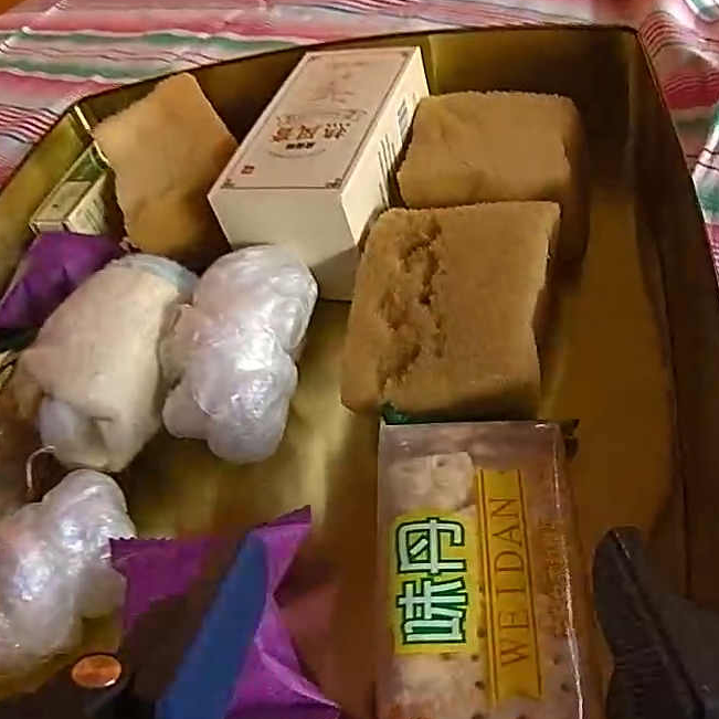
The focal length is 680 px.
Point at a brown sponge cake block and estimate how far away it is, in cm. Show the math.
Pixel: (452, 286)
Edges: (354, 295), (545, 316)
Size in the image = sqrt((545 - 354)**2 + (316 - 295)**2) = 192 px
Physical size ~ 5.6 cm
Depth = focal length * physical size / size in the image = 680 * 5.6 / 192 = 19.8 cm
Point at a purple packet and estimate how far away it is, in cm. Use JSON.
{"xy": [59, 261], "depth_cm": 23.7}
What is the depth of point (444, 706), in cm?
12.9
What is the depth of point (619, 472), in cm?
18.2
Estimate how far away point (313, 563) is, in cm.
18.1
